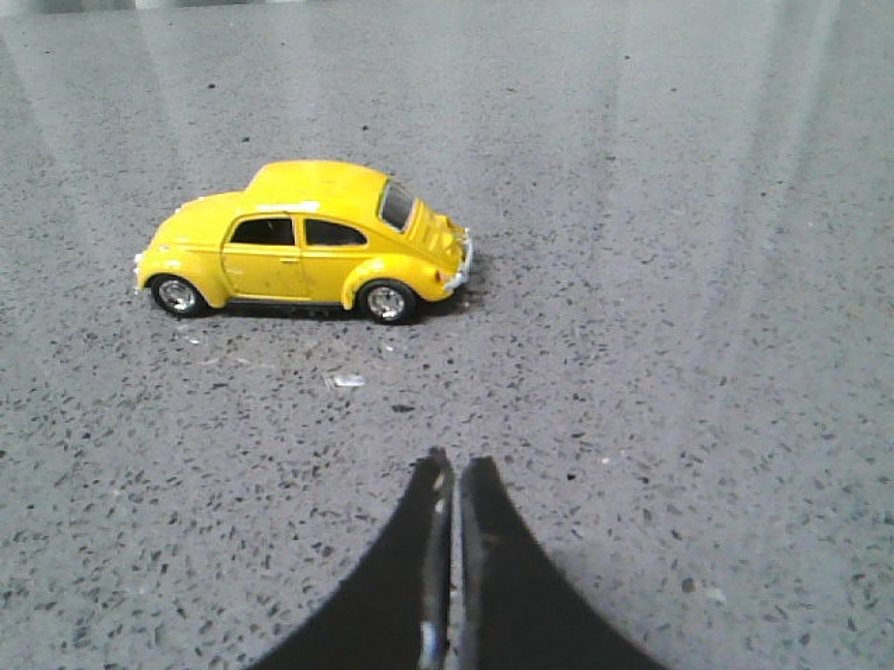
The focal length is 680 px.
The width of the small yellow toy beetle car is 4.8 centimetres.
A ruler laid along the small yellow toy beetle car would read about 10.5 centimetres.
The camera is separated from the small yellow toy beetle car by 21.0 centimetres.
